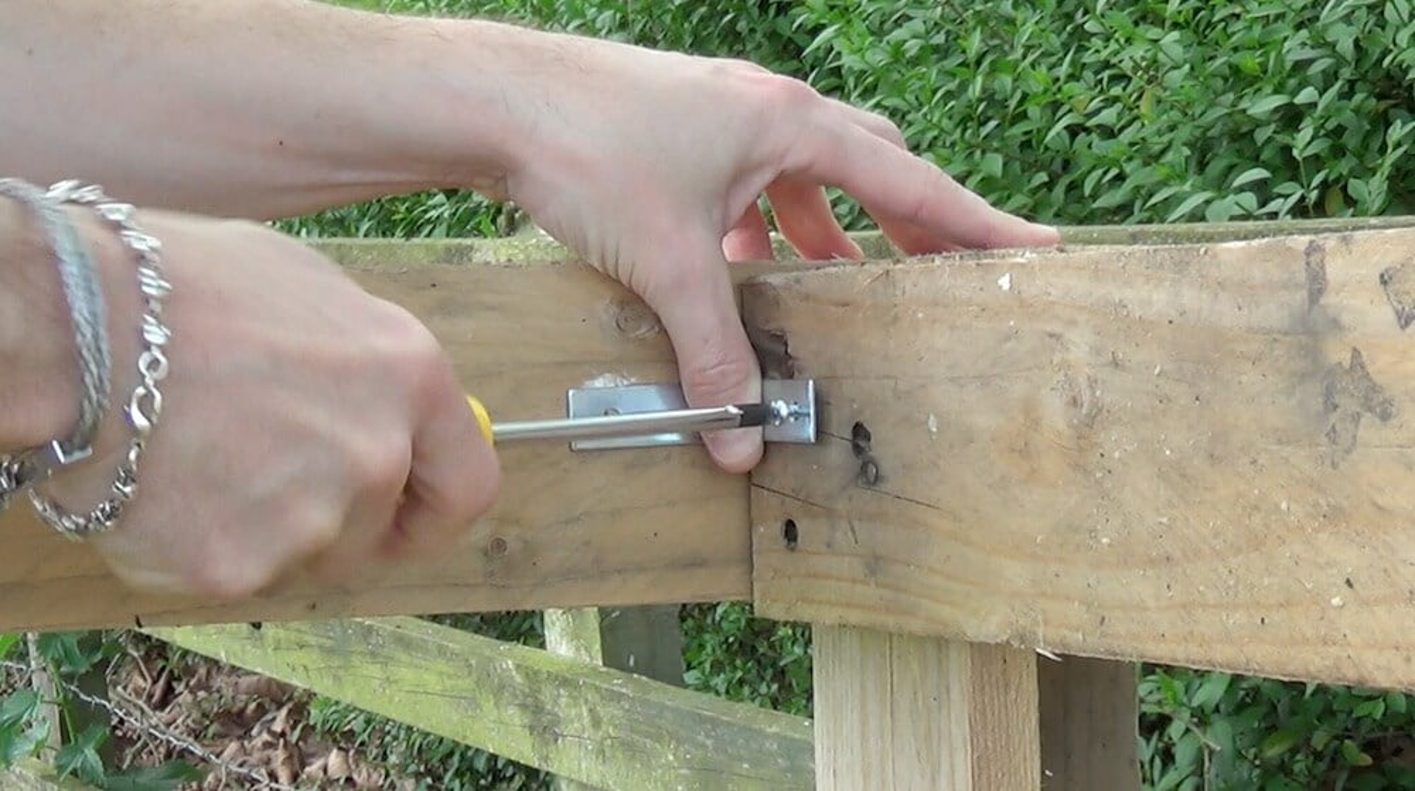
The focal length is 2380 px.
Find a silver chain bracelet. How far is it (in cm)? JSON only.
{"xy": [147, 365], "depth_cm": 52.3}
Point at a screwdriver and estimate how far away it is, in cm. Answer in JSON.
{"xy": [634, 420], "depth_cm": 68.2}
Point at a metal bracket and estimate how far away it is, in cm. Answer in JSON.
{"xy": [671, 399], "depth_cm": 70.2}
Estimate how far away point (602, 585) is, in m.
0.702
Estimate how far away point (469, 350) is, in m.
0.680
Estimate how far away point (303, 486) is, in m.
0.542
